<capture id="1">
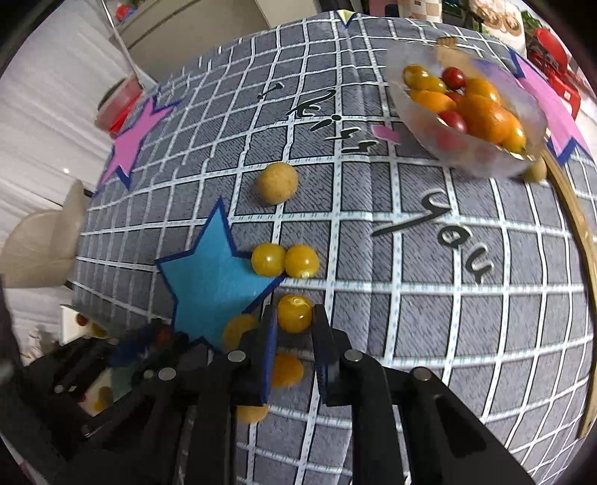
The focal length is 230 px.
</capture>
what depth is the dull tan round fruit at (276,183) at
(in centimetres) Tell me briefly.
Approximately 13.9 centimetres.
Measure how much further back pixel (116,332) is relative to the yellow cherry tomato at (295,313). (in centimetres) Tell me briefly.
Roughly 5.4 centimetres.
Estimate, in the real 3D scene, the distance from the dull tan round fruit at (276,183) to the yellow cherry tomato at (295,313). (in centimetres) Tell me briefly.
Around 7.9 centimetres, point to point.
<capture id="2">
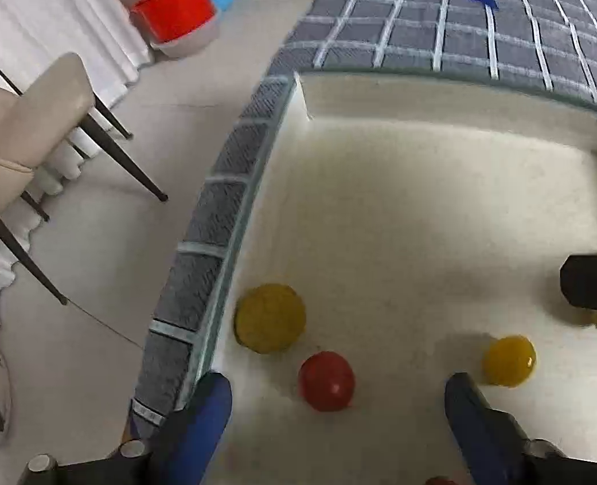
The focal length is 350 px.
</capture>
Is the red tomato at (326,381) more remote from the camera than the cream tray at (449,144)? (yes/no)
No.
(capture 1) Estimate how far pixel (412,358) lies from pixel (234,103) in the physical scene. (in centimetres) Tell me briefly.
That's roughly 28.2 centimetres.
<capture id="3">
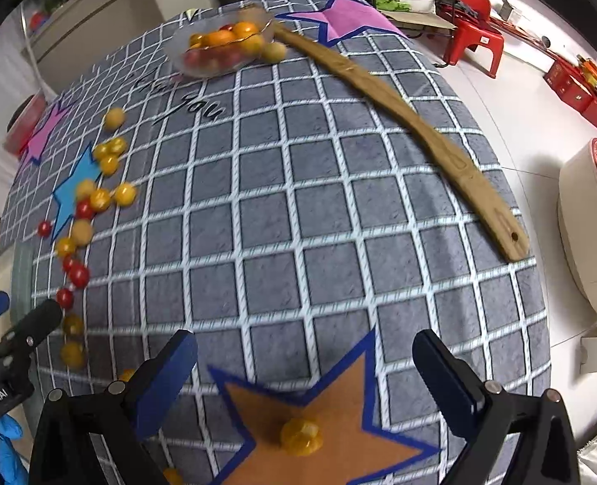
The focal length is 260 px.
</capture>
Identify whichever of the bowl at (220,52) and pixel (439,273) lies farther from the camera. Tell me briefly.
The bowl at (220,52) lies farther out.
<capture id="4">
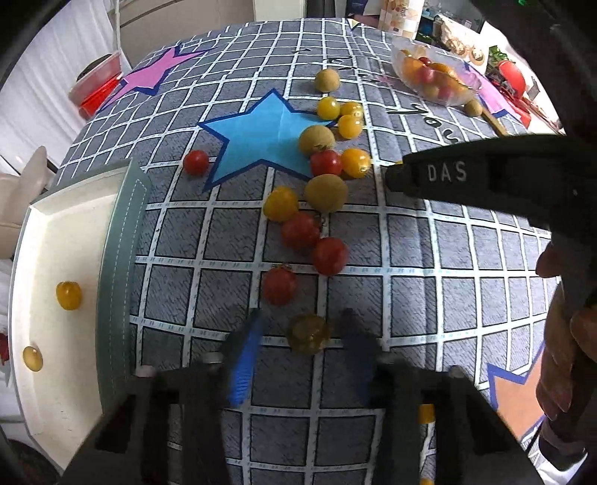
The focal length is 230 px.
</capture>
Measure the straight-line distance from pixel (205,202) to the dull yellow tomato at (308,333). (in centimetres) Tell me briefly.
Estimated: 11.3 centimetres.
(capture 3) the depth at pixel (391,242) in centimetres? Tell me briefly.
About 16.8 centimetres from the camera.
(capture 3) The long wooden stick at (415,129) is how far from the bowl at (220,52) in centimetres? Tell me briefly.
They're about 22.1 centimetres apart.
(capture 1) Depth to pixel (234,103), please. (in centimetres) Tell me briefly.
It's about 21.0 centimetres away.
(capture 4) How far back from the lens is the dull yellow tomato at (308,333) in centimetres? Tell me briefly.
That's 11.0 centimetres.
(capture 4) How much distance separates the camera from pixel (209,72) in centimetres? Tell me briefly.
Pixel (209,72) sits about 22.3 centimetres away.
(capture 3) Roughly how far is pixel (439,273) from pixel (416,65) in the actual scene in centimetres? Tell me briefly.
My estimate is 24.7 centimetres.
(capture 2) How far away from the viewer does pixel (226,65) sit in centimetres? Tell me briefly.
Maybe 123.5 centimetres.
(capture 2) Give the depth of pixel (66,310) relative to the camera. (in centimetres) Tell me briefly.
91.5 centimetres.
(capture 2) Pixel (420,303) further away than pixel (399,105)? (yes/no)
No.
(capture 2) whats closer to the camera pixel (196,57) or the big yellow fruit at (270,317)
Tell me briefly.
The nearer one is the big yellow fruit at (270,317).
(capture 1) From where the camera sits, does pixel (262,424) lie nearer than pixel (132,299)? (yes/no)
Yes.
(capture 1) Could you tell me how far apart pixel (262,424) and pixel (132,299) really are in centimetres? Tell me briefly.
17.3 centimetres
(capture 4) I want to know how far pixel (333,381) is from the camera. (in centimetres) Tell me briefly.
I'd estimate 11.7 centimetres.
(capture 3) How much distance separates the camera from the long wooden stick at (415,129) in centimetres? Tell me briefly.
Roughly 19.3 centimetres.
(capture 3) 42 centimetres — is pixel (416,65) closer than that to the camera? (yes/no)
Yes.
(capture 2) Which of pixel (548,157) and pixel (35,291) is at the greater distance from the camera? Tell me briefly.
Pixel (35,291) is further away.
